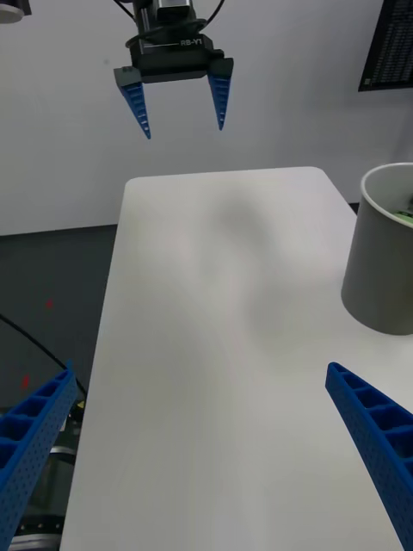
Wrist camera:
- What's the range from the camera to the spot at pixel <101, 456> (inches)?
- Roughly 17.3 inches from the viewpoint.
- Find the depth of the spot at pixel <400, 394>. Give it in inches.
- Roughly 19.8 inches.
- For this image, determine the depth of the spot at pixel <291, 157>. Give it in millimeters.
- About 1924 millimeters from the camera.
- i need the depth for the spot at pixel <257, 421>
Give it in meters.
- It's 0.479 meters away.
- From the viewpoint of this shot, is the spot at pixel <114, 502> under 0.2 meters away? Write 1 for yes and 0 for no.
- 0
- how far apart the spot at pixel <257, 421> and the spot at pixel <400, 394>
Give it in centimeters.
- Roughly 22.1 centimeters.
